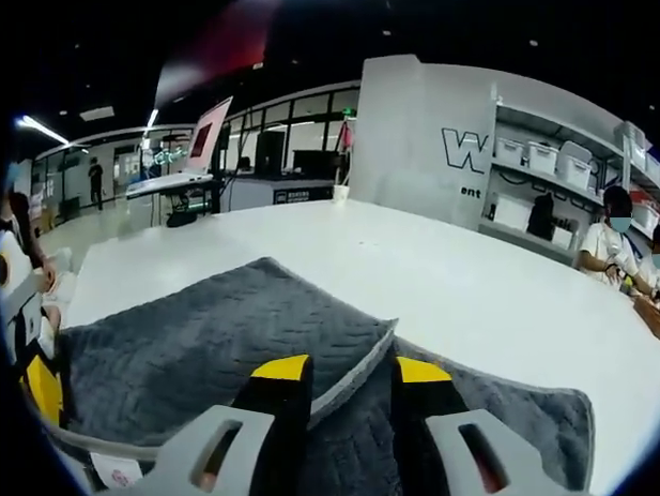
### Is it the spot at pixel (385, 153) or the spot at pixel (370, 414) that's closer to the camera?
spot at pixel (370, 414)

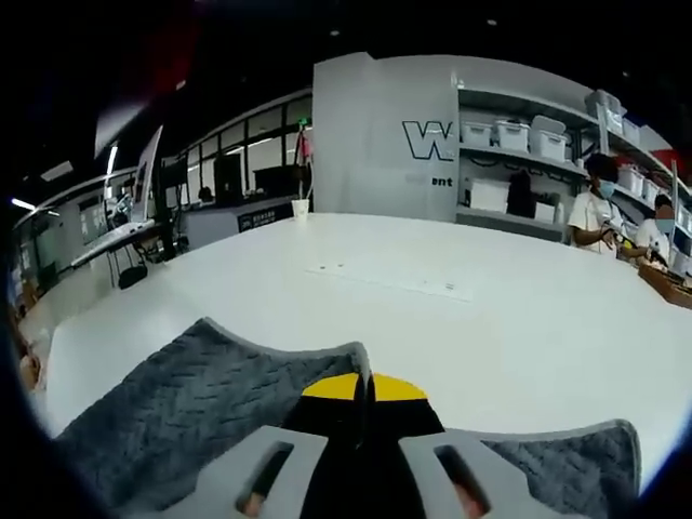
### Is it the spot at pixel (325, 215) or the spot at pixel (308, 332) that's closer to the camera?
spot at pixel (308, 332)

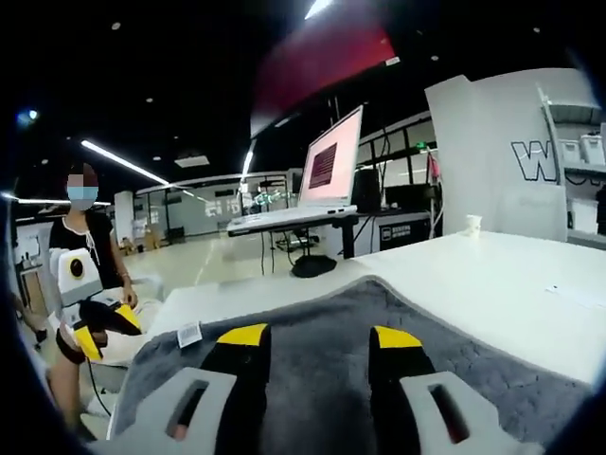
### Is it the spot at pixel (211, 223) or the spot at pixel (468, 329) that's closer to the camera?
spot at pixel (468, 329)

